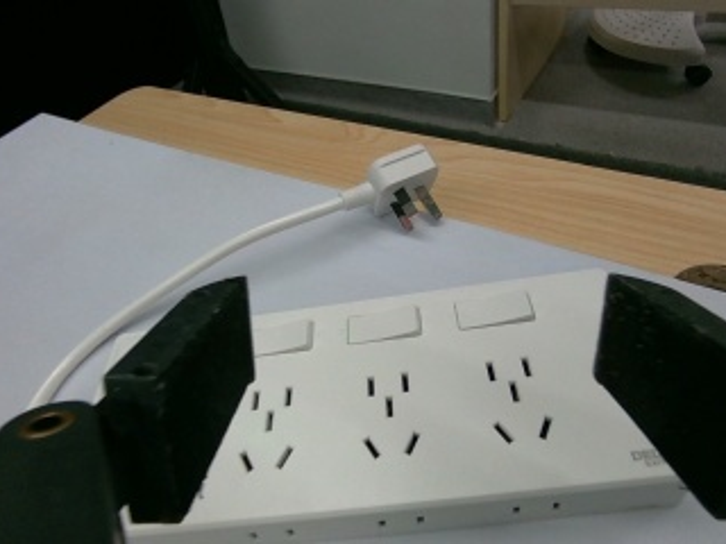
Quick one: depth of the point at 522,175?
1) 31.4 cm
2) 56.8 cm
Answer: 1) 31.4 cm
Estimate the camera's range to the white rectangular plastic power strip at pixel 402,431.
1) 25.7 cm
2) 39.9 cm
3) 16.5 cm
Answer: 3) 16.5 cm
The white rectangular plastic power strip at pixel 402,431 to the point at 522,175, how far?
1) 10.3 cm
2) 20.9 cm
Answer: 2) 20.9 cm
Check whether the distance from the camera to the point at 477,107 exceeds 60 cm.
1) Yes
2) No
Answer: 1) Yes
